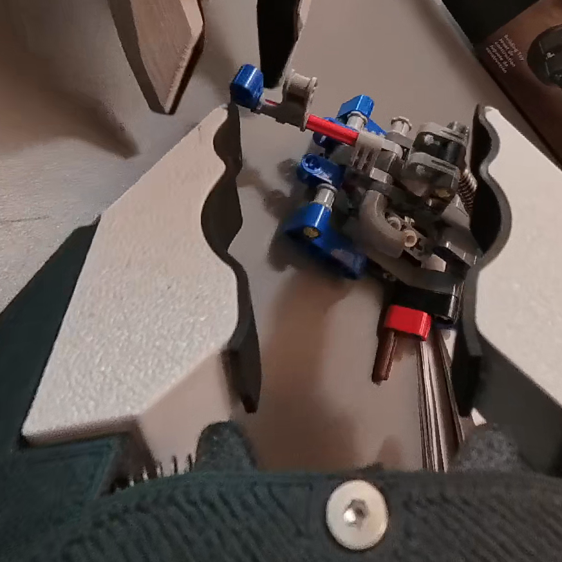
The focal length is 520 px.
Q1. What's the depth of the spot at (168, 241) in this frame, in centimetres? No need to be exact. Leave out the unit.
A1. 9

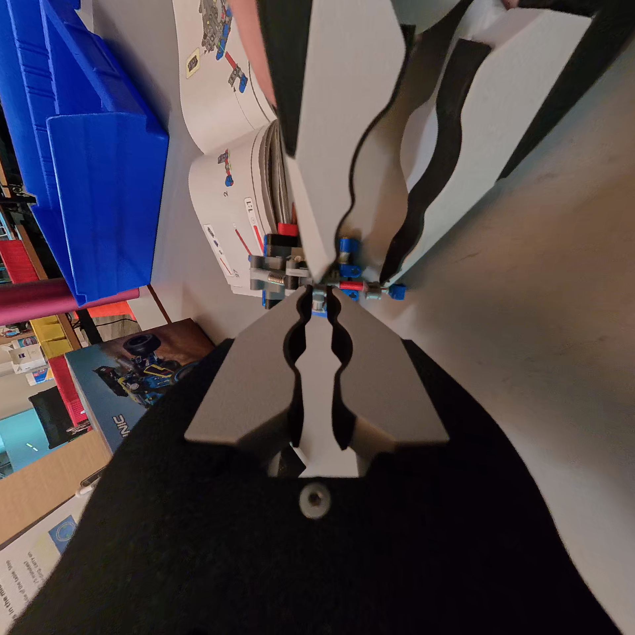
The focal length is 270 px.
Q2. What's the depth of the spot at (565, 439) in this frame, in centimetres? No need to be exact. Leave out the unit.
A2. 13

